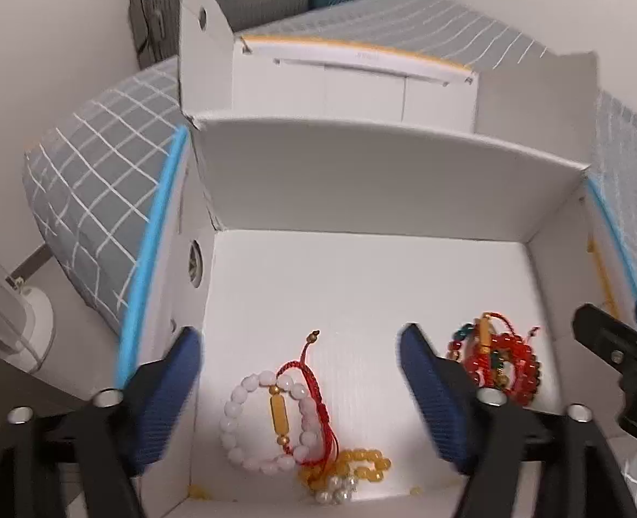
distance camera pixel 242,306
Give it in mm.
That's 250 mm.
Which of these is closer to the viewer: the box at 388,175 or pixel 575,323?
Pixel 575,323 is the nearer one.
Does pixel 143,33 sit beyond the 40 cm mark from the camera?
yes
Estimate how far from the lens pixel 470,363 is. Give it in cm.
That's 23.0 cm.
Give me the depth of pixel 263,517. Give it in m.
Pixel 263,517 sits about 0.151 m away.
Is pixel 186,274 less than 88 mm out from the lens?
no
